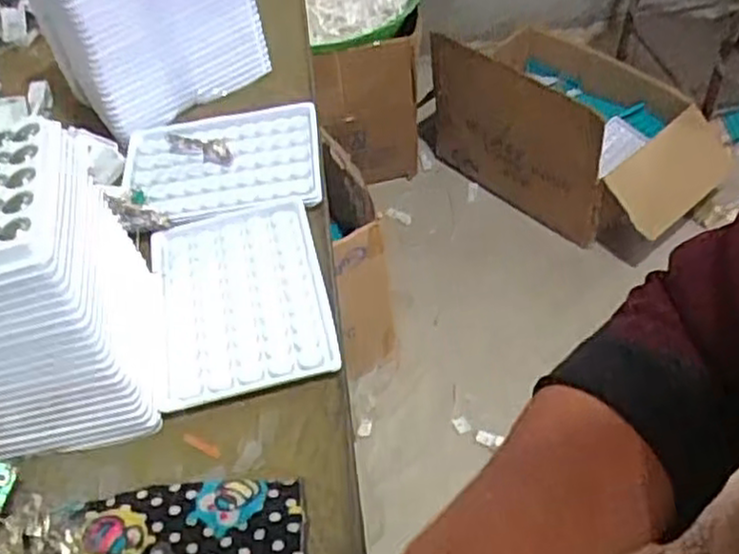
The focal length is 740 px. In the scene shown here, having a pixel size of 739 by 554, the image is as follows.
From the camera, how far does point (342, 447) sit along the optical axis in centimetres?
36.1

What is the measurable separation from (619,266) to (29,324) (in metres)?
1.119

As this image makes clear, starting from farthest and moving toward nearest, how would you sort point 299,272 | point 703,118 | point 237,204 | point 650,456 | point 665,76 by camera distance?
1. point 665,76
2. point 703,118
3. point 237,204
4. point 299,272
5. point 650,456

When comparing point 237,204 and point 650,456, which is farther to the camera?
point 237,204

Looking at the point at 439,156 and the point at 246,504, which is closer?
the point at 246,504

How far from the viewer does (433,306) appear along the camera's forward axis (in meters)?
1.267

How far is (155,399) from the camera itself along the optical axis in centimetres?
36.8

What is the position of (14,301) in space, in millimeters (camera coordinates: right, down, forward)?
(-143, 10, 301)

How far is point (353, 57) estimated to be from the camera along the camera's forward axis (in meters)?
1.300

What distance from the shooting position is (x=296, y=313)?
15.80 inches

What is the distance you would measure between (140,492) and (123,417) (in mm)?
37

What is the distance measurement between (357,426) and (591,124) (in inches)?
26.02

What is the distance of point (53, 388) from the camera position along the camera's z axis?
1.120ft

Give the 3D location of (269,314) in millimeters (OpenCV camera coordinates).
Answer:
(-55, 20, 404)

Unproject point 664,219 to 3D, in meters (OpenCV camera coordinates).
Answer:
(0.516, -0.101, 1.303)

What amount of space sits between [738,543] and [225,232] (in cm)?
32.6

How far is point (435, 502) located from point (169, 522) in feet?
2.607

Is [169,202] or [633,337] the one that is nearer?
[633,337]

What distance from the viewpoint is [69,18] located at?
0.462 meters

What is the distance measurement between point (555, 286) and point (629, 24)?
0.554 meters

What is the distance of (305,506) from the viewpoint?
1.106 ft

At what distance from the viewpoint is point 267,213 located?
0.454m

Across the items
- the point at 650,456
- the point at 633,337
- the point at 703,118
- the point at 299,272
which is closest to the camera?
the point at 650,456
